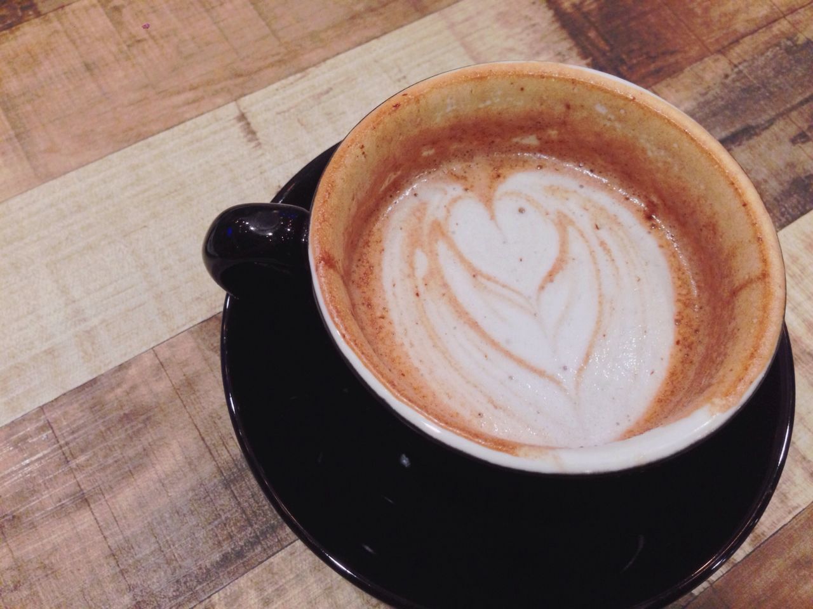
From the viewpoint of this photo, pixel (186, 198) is 28.1 cm away.
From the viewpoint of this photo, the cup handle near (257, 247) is 21.1 cm away.
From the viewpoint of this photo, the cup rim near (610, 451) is 19.0 cm away.
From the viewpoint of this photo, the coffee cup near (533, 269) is 23.4 cm away.
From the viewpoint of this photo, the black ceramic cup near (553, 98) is 23.2 cm away.
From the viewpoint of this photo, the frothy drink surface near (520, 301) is 23.0 cm away.
